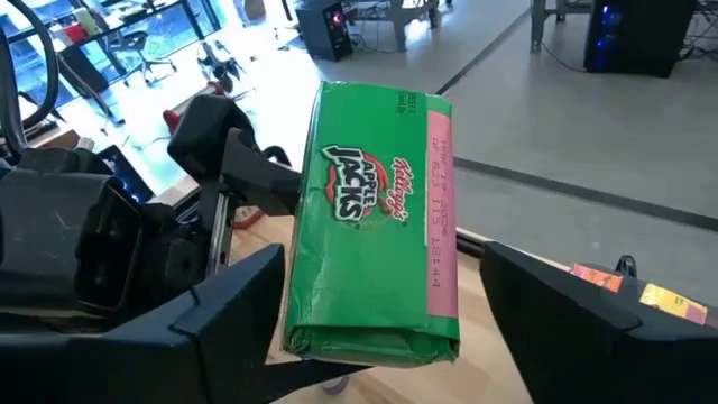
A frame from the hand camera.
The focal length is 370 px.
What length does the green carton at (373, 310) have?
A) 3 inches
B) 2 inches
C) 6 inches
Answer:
A
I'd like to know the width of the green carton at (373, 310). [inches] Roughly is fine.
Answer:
2 inches
